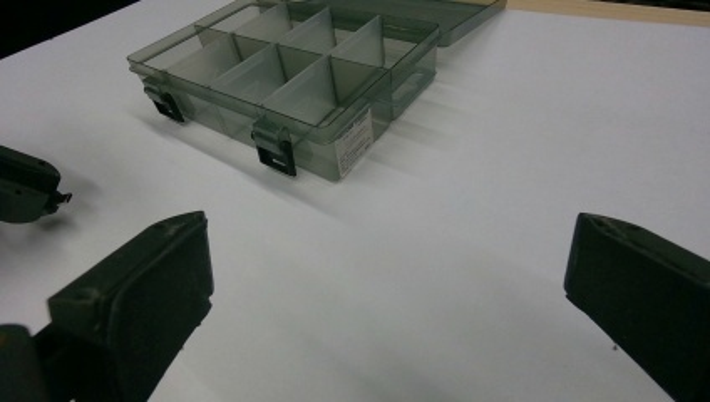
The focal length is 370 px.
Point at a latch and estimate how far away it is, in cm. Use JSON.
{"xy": [270, 136], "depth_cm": 20.2}
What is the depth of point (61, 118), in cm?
30.6
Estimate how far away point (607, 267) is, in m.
0.076
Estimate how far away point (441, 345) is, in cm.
14.7
